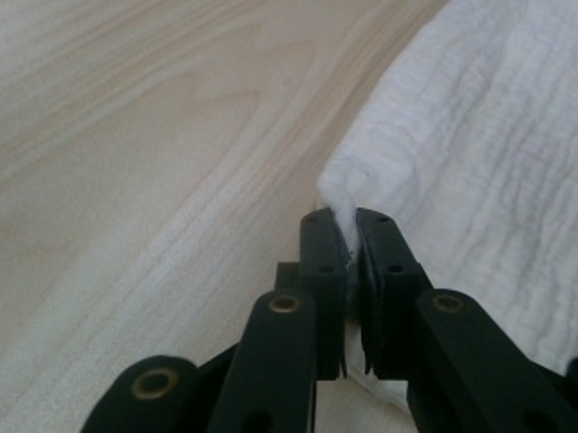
In this picture, how far from the camera is the surface at <190, 354>?
about 106 millimeters
The surface at <454, 174> — depth?
about 146 millimeters
Find the depth of the surface at <242, 147>.
about 137 millimeters
